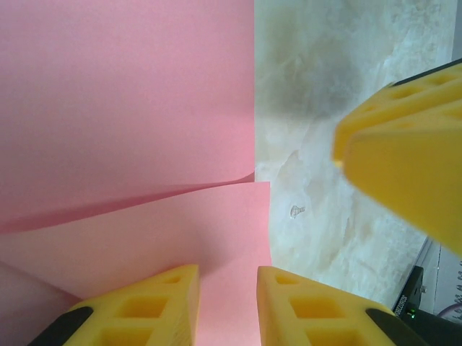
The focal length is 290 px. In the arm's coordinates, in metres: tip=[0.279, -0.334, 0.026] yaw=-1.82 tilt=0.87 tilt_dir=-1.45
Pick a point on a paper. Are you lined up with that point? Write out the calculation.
Paper: at (123, 108)
Going straight down, the gripper lands at: (203, 266)
Offset right in the image ≈ -0.026 m
Offset up in the image ≈ 0.054 m
Image right, in the arm's axes = (cos(yaw), sin(yaw)) = (cos(-1.82), sin(-1.82)) = (-0.247, -0.969)
Image up, in the arm's axes = (-sin(yaw), cos(yaw)) = (0.969, -0.247)
Move = offset right × image right + offset up × image up = -0.026 × (-0.247, -0.969) + 0.054 × (0.969, -0.247) = (0.059, 0.012) m
New position = tip + move = (0.279, -0.334) + (0.059, 0.012) = (0.338, -0.322) m
Length of the move = √(0.059² + 0.012²) = 0.060 m
Lined up (within 0.02 m)? 0.060 ≥ 0.02, so no
